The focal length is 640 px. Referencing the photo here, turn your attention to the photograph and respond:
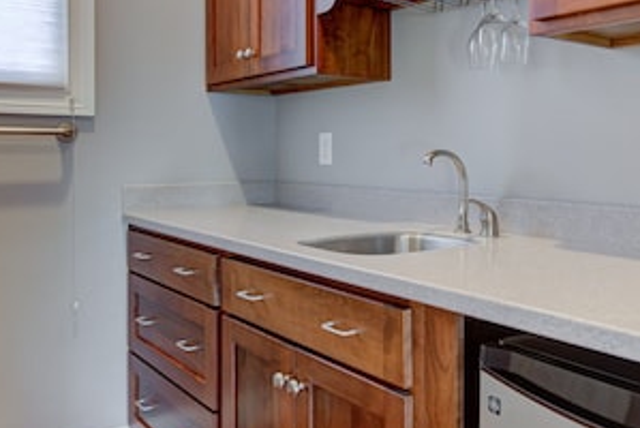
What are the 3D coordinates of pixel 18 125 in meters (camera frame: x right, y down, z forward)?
(-0.98, -0.30, 2.15)

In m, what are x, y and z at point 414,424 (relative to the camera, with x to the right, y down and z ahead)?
(0.17, 0.36, 1.13)

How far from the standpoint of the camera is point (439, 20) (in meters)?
1.86

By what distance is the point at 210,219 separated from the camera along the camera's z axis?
2103mm

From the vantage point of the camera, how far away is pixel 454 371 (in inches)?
41.3

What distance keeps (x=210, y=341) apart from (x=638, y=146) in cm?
118

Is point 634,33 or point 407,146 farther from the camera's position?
point 407,146

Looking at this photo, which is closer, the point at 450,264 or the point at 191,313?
the point at 450,264

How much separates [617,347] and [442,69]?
1.24 meters

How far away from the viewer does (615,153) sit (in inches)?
56.2

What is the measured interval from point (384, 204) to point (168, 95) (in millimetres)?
961

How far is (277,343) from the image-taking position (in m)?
1.48

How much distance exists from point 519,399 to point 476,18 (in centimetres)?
117

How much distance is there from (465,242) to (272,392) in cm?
61

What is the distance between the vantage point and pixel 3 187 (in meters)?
2.15

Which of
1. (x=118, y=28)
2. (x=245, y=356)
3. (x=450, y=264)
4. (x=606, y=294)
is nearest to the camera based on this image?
(x=606, y=294)

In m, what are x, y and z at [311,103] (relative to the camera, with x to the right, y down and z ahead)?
(-0.03, -0.44, 2.46)

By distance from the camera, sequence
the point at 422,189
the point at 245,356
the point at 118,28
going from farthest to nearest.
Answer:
1. the point at 118,28
2. the point at 422,189
3. the point at 245,356

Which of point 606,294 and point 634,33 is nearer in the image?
point 606,294

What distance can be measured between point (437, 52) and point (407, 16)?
0.62ft

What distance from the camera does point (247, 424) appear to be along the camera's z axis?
1632 millimetres

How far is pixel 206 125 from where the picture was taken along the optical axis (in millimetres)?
2545

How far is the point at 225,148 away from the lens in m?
2.60
